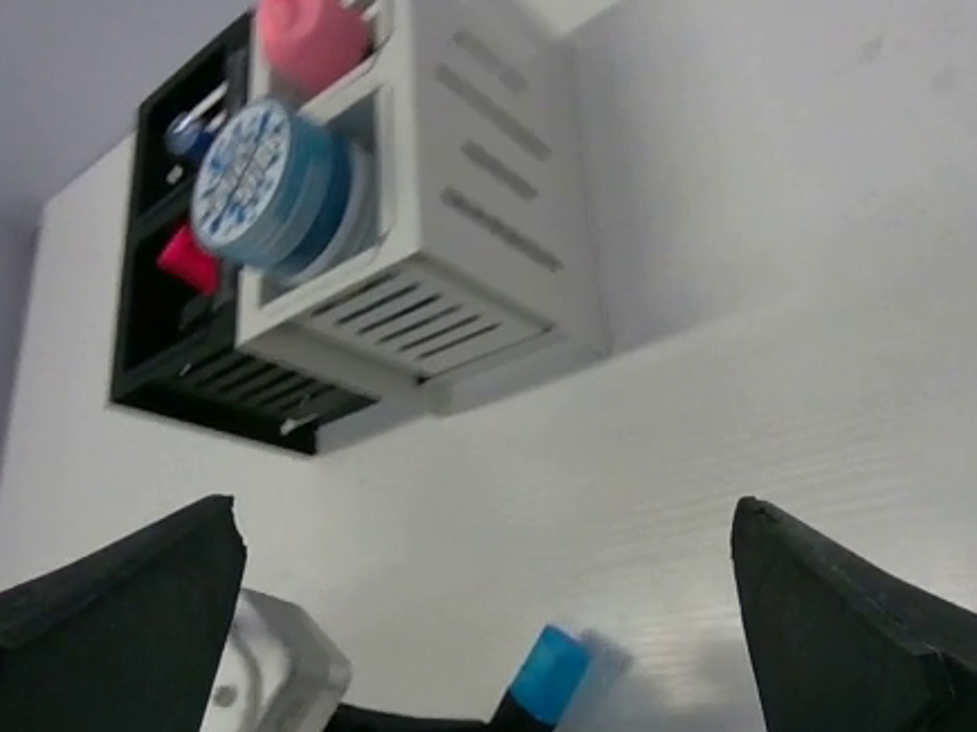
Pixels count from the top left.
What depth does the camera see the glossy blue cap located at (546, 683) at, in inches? The depth is 14.1 inches.
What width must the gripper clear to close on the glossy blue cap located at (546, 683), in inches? Best guess: 0.9 inches.
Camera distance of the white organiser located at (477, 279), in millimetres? I'd estimate 341 millimetres.
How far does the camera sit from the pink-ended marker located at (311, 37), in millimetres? 369 millimetres.
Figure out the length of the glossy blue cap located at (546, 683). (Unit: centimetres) I'd say 3.4 centimetres.
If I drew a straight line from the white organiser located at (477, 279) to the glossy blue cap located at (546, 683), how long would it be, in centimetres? My estimate is 16.5 centimetres.
